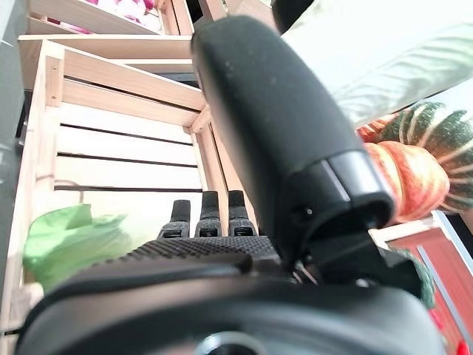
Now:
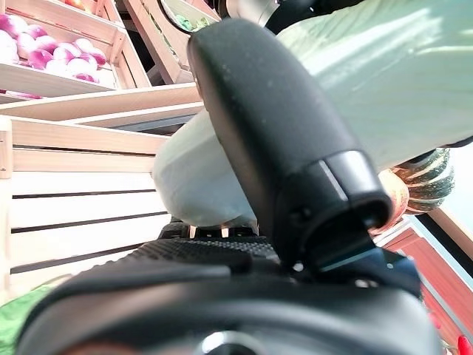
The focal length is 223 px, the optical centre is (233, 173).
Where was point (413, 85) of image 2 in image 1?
out of view
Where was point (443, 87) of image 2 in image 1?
out of view
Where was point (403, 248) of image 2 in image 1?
[426, 245]
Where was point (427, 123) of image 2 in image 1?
out of view
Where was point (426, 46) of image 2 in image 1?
out of view
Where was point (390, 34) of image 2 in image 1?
out of view
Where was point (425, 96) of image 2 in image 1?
out of view
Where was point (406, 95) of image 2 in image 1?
out of view
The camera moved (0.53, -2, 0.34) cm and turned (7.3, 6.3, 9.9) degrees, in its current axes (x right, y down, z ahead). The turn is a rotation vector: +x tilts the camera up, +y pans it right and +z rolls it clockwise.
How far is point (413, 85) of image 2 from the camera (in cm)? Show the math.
Match in image 1: out of view, so can't triangulate
Depth by eye ≈ 8.6 cm
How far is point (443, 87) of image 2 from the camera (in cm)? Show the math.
Match in image 1: out of view, so can't triangulate
Depth by eye ≈ 8.5 cm
